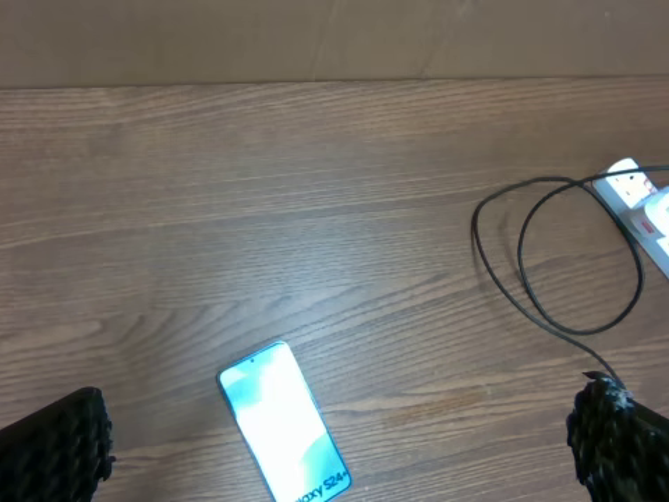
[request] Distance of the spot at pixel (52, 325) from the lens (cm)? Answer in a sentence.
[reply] The camera sees the spot at pixel (52, 325) at a depth of 42.3 cm.
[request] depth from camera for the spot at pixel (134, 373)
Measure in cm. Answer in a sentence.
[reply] The distance from the camera to the spot at pixel (134, 373) is 42.9 cm.
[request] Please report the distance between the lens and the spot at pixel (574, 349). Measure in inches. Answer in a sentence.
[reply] The spot at pixel (574, 349) lies at roughly 21.6 in from the camera.
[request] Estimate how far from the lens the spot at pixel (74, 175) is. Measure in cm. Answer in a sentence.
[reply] The depth of the spot at pixel (74, 175) is 46.1 cm.
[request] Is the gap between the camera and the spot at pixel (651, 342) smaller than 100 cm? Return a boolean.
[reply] true
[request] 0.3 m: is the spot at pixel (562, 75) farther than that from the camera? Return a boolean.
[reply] true
